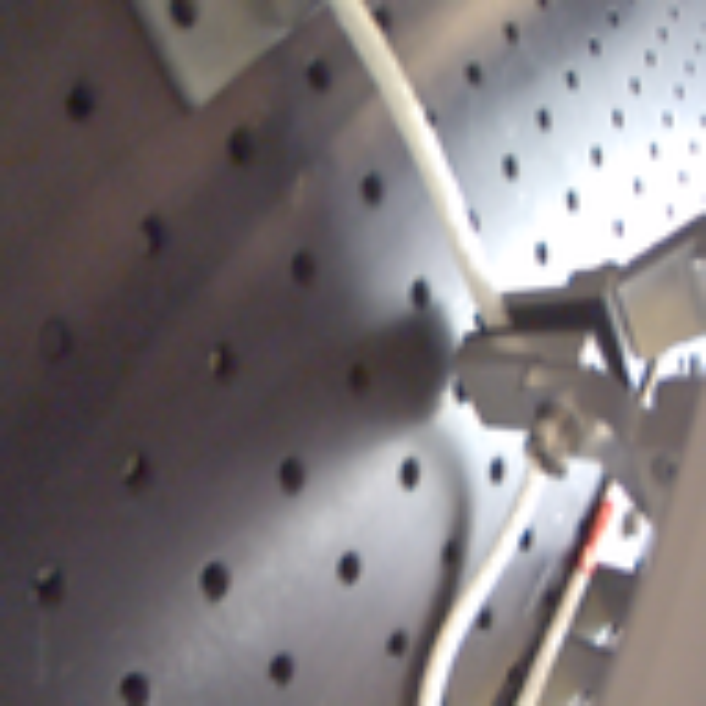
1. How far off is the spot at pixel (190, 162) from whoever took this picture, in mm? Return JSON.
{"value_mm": 113}
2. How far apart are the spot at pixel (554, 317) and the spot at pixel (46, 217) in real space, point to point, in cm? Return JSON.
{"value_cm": 10.5}
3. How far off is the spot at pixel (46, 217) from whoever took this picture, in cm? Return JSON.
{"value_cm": 9.6}
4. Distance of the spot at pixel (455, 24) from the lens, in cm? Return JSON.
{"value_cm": 15.7}
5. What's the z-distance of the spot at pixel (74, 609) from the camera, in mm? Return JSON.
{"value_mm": 99}
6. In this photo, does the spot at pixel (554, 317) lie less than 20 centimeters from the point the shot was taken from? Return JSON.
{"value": true}
